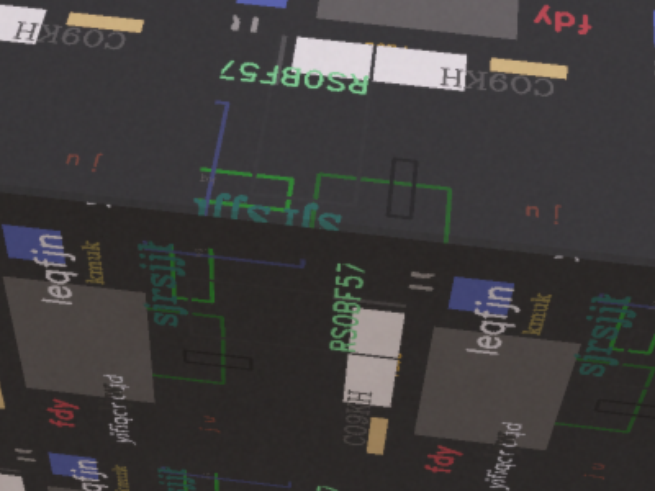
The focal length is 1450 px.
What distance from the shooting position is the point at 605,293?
206 mm

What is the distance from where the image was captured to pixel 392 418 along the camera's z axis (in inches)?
9.36

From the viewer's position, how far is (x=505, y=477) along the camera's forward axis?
9.79 inches

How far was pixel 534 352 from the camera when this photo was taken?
0.718 ft

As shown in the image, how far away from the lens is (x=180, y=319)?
0.729 ft

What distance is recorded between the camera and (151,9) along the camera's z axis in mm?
226

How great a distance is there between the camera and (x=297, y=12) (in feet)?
0.743

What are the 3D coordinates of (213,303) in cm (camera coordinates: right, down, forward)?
(-1.7, 0.9, 21.8)

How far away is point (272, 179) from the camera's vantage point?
0.205 meters

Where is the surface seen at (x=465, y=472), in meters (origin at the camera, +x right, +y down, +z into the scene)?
(0.024, 0.039, 0.249)

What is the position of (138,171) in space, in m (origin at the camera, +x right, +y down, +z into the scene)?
(-0.027, -0.011, 0.205)

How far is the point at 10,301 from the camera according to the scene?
8.80 inches
